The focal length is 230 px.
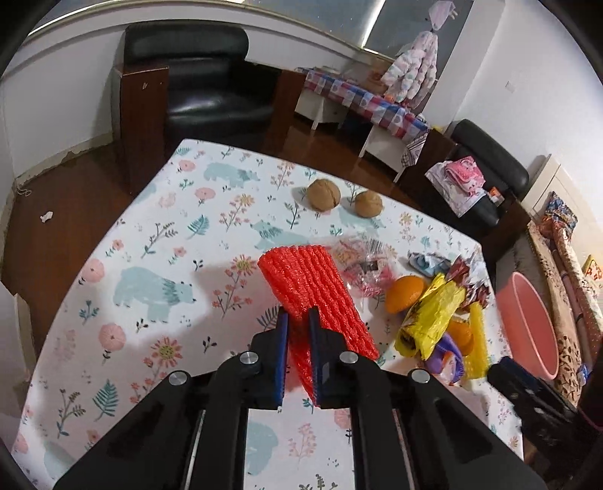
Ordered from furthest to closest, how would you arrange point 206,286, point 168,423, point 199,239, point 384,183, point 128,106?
1. point 384,183
2. point 128,106
3. point 199,239
4. point 206,286
5. point 168,423

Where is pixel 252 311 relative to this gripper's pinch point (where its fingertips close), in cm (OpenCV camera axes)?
(-3.5, 0.6, 3.5)

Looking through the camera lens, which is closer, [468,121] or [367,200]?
[367,200]

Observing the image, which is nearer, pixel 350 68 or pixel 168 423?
pixel 168 423

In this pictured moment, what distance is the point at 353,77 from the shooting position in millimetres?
1717

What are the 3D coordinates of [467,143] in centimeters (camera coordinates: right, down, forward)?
(138.4, -92.7, 138.6)

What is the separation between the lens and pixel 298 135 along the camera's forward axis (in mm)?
1686

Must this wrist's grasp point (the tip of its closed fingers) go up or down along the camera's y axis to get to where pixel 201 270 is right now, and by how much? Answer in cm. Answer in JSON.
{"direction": "up", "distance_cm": 2.4}

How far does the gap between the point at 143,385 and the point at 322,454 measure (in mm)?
122

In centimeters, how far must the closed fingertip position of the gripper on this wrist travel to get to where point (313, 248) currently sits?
4.6

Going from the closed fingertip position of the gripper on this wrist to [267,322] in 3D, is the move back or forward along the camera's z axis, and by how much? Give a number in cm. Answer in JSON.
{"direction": "forward", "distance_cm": 3.3}

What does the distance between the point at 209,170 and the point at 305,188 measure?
0.119 metres

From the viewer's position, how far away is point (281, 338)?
0.089 meters

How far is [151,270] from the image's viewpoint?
0.156 meters

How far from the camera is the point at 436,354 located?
160 millimetres

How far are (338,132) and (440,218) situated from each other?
127.9 cm

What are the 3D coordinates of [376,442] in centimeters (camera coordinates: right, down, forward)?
(1.8, 4.5, 4.0)

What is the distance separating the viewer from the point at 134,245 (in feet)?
0.530

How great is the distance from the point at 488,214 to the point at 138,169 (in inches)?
76.14

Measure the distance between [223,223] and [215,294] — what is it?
0.246ft

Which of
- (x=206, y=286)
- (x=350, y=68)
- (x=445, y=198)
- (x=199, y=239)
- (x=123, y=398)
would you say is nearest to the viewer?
(x=123, y=398)

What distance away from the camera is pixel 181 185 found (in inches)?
8.81

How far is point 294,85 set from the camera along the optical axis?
93.8 centimetres

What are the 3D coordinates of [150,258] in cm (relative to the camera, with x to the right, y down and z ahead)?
(-12.2, 0.2, 16.2)

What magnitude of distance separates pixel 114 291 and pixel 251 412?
5.16 inches

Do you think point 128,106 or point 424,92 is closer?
point 128,106

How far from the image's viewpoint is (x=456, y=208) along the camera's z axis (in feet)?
4.088
